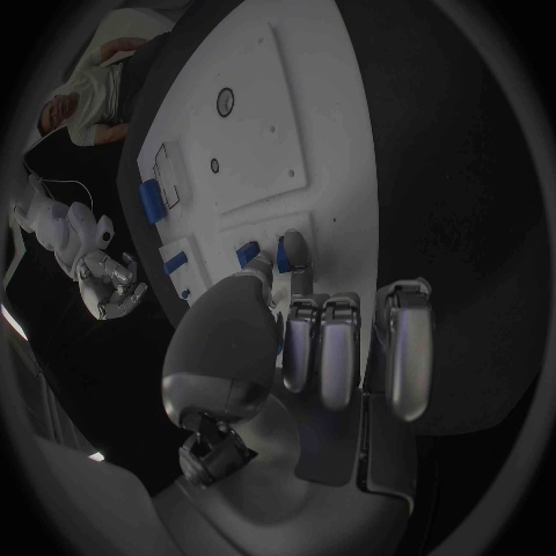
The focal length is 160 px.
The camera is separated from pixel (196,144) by 13 centimeters.
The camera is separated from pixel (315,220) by 12 centimeters.
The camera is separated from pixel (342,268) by 13 centimeters.
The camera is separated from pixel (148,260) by 43 centimeters.
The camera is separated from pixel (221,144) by 12 centimeters.
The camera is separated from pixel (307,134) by 10 centimeters.
